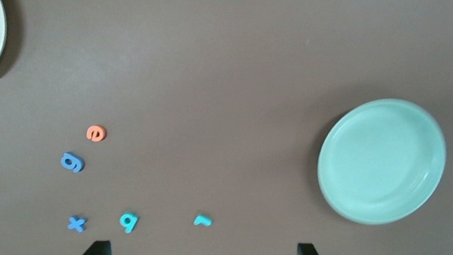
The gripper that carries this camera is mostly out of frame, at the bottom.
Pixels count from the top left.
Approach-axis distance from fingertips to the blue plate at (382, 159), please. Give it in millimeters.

approx. 344 mm

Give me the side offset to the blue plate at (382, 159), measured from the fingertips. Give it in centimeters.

right by 26.3 cm

